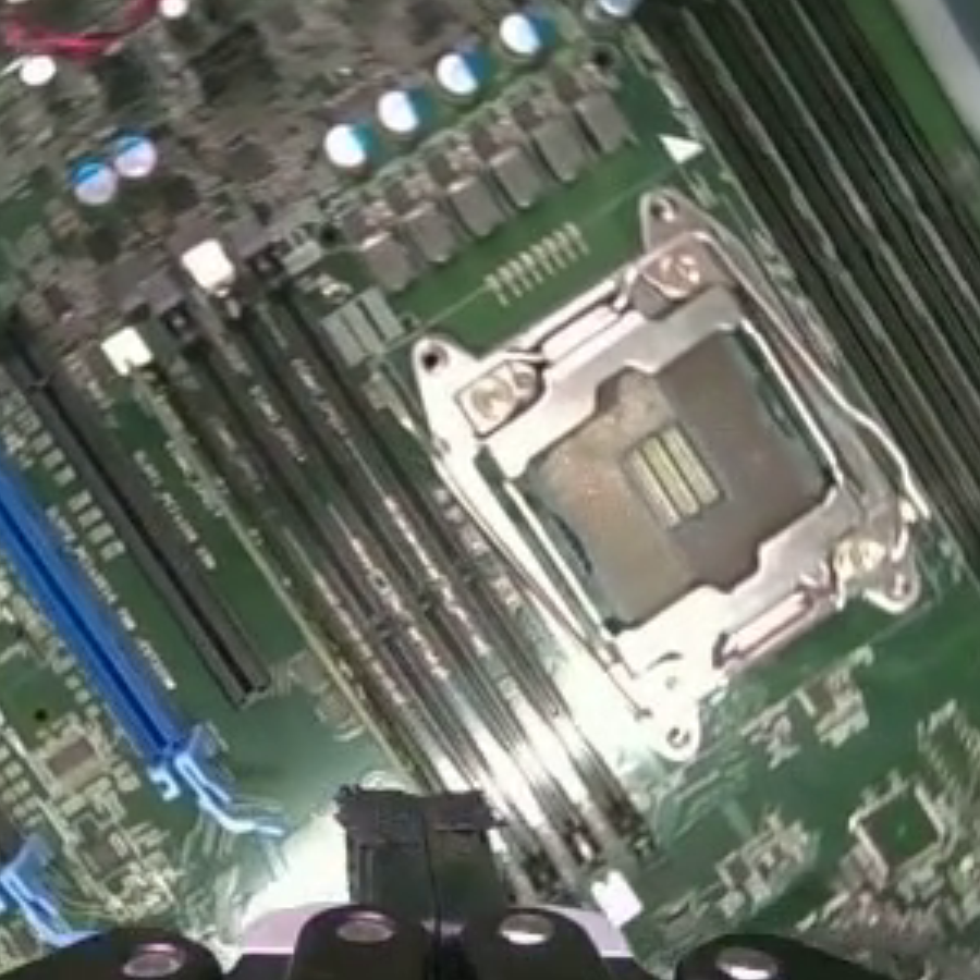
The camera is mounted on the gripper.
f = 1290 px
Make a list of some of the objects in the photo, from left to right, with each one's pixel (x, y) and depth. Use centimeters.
- black PCIe slot: [354, 485], 25.8 cm
- black RAM slot: [367, 589], 26.0 cm
- black PCIe slot: [403, 684], 26.3 cm

